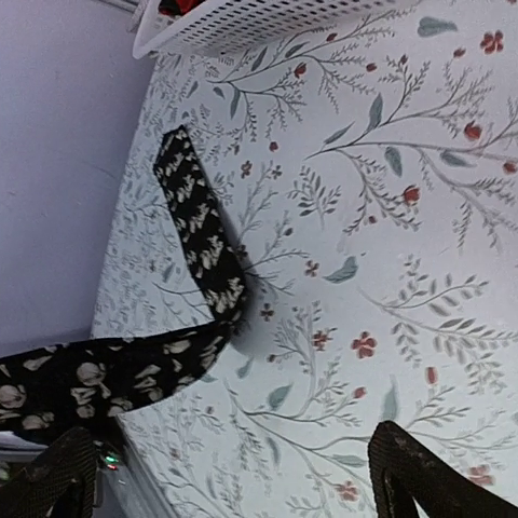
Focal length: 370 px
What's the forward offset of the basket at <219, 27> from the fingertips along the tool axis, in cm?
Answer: 27.8 cm from the fingertips.
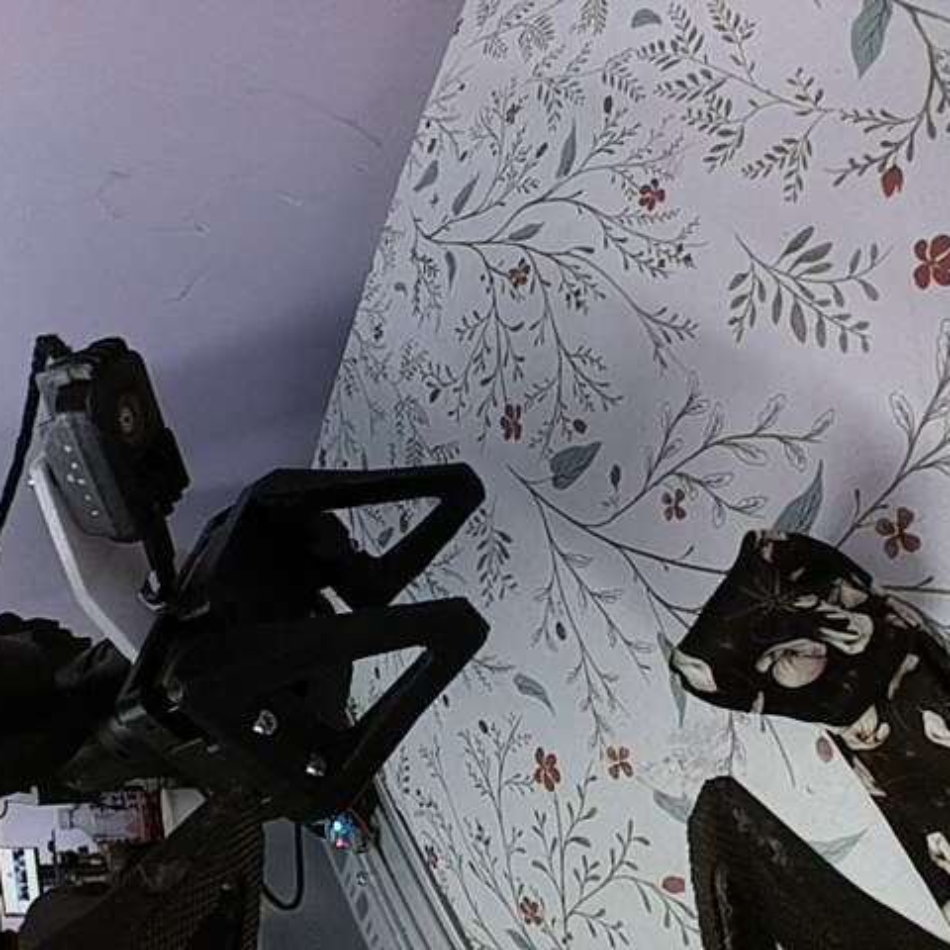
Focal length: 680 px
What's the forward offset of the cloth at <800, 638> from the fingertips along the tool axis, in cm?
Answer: 4.9 cm from the fingertips.
